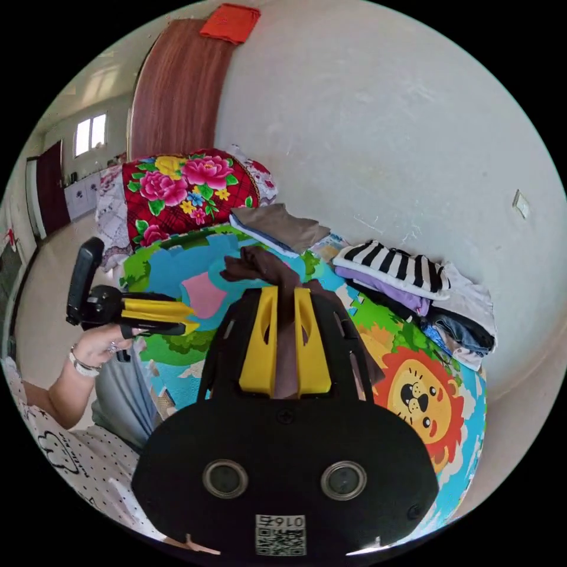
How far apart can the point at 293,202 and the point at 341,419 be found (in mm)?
1018

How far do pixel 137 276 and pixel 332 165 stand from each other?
92.9cm

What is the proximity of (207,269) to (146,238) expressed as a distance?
11.24 inches

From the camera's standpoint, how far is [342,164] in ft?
2.08

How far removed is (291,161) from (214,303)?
86.8 centimetres

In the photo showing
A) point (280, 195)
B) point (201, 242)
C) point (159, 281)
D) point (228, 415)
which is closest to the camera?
point (228, 415)

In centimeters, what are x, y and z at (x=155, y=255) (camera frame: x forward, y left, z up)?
(46.3, 45.0, 11.2)

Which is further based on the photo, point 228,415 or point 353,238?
point 353,238

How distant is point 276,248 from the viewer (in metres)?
0.62

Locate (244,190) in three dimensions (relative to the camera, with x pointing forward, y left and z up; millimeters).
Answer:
(726, 203, 482)

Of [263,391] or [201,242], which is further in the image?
[201,242]

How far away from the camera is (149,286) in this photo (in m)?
0.38

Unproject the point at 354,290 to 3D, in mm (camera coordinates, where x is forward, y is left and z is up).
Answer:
(544, -238, -10)

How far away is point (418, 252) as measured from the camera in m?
0.60

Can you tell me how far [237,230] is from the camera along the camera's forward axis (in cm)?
69.1

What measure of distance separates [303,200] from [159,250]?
760 millimetres

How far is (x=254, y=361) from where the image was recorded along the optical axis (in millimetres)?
68

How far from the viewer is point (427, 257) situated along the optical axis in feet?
1.90

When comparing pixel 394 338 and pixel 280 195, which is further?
pixel 280 195

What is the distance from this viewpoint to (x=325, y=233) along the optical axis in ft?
2.40

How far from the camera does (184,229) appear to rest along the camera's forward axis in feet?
1.86

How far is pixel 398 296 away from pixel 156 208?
2.999 feet

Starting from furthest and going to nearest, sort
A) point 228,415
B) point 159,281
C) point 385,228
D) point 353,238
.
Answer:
point 353,238 → point 385,228 → point 159,281 → point 228,415
